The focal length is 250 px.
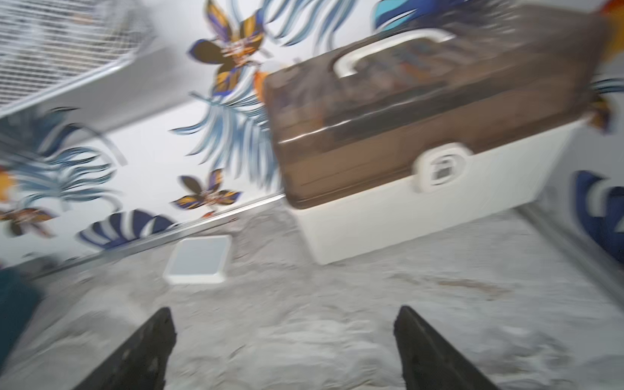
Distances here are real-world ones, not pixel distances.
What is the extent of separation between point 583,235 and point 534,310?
13.0 centimetres

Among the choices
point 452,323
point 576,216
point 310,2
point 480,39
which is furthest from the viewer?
point 576,216

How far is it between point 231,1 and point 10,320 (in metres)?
0.610

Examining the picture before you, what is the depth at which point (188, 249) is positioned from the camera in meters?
0.423

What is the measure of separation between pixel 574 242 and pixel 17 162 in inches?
32.54

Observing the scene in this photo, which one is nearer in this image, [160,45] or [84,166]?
[160,45]

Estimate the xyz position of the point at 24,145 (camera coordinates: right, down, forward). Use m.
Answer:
(-0.478, -0.075, 0.368)

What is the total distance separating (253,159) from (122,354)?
16.57 inches

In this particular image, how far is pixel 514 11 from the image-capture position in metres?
0.306

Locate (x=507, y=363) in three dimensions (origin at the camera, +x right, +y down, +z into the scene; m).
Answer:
(0.187, 0.152, 0.278)

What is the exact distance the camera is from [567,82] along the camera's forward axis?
261 millimetres

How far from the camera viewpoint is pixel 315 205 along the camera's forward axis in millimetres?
281

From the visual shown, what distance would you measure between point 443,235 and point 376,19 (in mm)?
307

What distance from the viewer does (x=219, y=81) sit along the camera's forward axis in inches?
14.71

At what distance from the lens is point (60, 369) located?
1.150ft

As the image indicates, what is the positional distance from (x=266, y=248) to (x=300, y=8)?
341 mm

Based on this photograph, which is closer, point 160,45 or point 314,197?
point 314,197

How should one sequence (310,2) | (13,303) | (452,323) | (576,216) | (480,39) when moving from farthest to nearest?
(13,303) > (576,216) > (310,2) > (452,323) > (480,39)

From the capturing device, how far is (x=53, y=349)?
0.374 m

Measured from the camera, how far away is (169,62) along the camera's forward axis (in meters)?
0.342

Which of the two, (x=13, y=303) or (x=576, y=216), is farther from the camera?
(x=13, y=303)

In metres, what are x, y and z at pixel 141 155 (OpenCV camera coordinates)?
(-0.305, -0.066, 0.419)

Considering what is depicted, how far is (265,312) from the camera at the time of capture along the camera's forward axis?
1.154 feet
